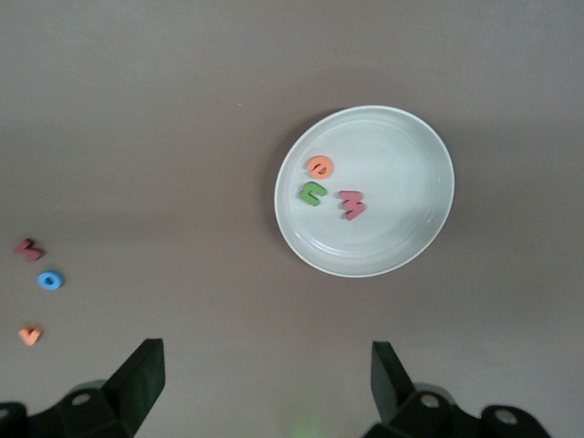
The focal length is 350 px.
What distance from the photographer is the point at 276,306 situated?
0.468 meters

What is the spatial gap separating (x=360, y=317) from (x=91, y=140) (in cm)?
39.1

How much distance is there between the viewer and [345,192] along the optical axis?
0.399 metres

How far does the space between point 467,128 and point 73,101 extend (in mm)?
417

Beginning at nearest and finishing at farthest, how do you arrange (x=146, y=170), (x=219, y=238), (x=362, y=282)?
(x=146, y=170) < (x=219, y=238) < (x=362, y=282)

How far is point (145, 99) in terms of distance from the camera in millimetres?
360

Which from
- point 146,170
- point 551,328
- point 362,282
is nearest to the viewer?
point 146,170

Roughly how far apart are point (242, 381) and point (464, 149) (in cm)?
43.6

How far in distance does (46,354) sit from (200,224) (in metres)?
0.303

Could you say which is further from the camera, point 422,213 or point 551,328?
point 551,328

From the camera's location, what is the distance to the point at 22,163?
38.1cm

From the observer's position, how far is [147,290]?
17.80 inches

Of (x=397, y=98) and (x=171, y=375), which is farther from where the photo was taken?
(x=171, y=375)

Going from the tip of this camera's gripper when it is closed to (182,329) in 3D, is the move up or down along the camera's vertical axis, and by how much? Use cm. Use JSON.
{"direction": "down", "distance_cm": 8.9}

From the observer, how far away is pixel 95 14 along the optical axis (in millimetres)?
329

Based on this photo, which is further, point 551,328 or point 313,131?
point 551,328

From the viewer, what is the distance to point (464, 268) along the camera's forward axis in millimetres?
455

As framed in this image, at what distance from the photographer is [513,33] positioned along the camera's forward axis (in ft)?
1.145

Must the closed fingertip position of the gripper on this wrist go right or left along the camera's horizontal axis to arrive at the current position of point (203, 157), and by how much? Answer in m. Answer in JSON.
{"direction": "left", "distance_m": 0.089}

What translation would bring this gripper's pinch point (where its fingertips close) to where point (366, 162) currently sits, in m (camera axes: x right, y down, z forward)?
(0.090, -0.123, 0.226)

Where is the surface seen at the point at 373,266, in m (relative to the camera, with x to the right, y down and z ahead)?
(0.097, 0.057, 0.430)

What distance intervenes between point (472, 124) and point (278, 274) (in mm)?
283

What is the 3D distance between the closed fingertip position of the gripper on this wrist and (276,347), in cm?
35.3

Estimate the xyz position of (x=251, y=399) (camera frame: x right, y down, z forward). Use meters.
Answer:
(-0.065, 0.273, 0.536)

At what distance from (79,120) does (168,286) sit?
21.6 centimetres

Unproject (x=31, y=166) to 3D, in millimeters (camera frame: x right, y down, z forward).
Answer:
(-288, -59, 383)

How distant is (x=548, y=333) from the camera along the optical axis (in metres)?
0.502
